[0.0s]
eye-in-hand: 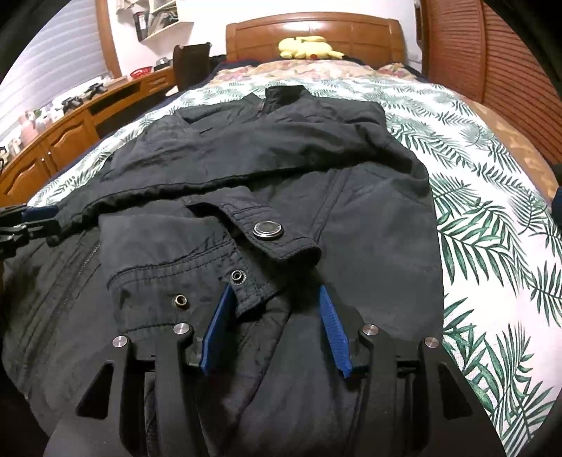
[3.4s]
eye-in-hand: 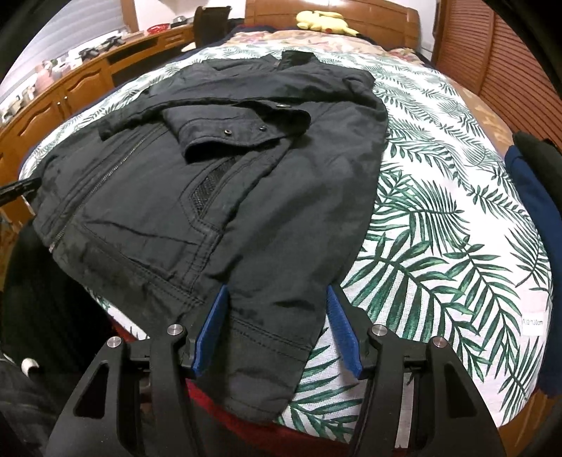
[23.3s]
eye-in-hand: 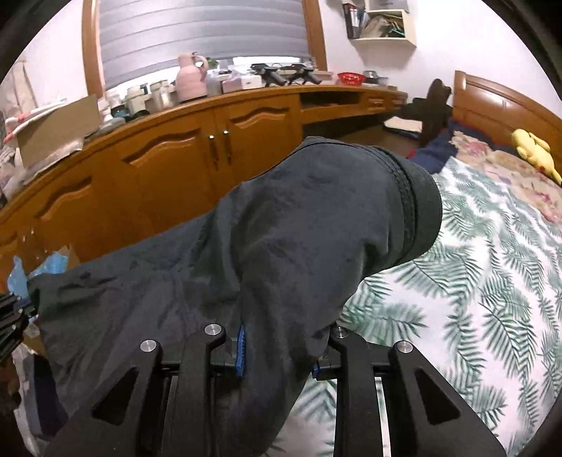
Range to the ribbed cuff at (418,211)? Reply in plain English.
Measured from the camera, the ribbed cuff at (418,211) is 110 mm away.
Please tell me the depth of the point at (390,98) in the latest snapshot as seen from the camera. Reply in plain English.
The estimated depth of the point at (390,98) in the latest snapshot from the camera is 1173 mm.
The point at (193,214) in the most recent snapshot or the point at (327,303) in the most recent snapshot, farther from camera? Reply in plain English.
Depth comparison of the point at (193,214) in the most recent snapshot and the point at (327,303) in the most recent snapshot: the farther is the point at (193,214) in the most recent snapshot.
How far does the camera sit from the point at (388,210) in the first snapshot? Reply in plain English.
Looking through the camera, the point at (388,210) in the first snapshot is about 141 mm away.
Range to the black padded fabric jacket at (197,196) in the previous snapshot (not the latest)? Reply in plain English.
The black padded fabric jacket at (197,196) in the previous snapshot (not the latest) lies at roughly 144 mm from the camera.
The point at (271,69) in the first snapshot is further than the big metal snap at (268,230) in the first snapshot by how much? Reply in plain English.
The extra depth of the point at (271,69) in the first snapshot over the big metal snap at (268,230) in the first snapshot is 1003 mm.
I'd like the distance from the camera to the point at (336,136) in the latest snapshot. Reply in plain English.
The estimated depth of the point at (336,136) in the latest snapshot from the camera is 1104 mm.
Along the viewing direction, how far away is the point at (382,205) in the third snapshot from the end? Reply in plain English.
As far as I can tell, the point at (382,205) in the third snapshot from the end is 145 mm from the camera.
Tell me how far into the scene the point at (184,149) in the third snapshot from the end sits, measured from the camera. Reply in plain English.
The picture puts the point at (184,149) in the third snapshot from the end at a depth of 211 mm.
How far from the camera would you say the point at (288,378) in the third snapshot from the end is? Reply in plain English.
The depth of the point at (288,378) in the third snapshot from the end is 79 mm.
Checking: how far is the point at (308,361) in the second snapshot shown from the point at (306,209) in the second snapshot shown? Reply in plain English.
Measured point to point, the point at (308,361) in the second snapshot shown and the point at (306,209) in the second snapshot shown are 92 mm apart.
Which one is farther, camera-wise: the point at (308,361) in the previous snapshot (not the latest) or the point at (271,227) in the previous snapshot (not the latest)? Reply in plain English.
In terms of distance to the camera, between the point at (308,361) in the previous snapshot (not the latest) and the point at (271,227) in the previous snapshot (not the latest) the larger belongs to the point at (271,227) in the previous snapshot (not the latest).
